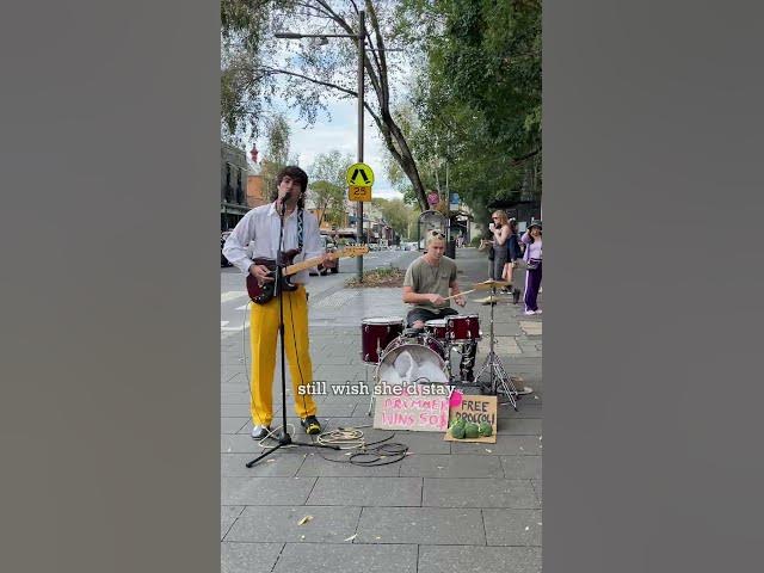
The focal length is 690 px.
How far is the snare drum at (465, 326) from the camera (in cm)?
577.3
